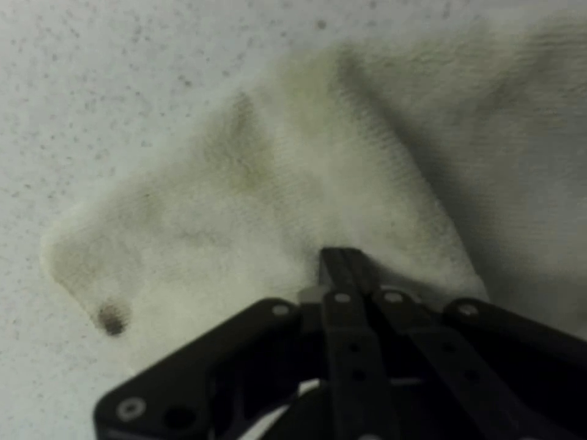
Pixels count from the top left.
what is distance of pixel (414, 25) to the camera
(in inches) Round it. Digits only. Answer: 5
the depth at pixel (52, 126) in inches? Round it. Digits only. Answer: 6
Estimate the distance from the camera to pixel (492, 135). (in inches) Round it. Digits only. Answer: 6
i need the depth for pixel (260, 203)
(in inches) Round it. Digits only. Answer: 6
Could you estimate how far pixel (184, 317) is from the camera in inches? Round it. Digits only. Answer: 8
For this image, determine the depth of pixel (93, 21). (in inches) Round it. Digits only. Answer: 6
Distance of pixel (52, 126) relative to pixel (260, 203) in inches? Round it. Digits only. Answer: 3
So how far is pixel (184, 317) from pixel (534, 228) in inches? Round it. Digits only. Answer: 5
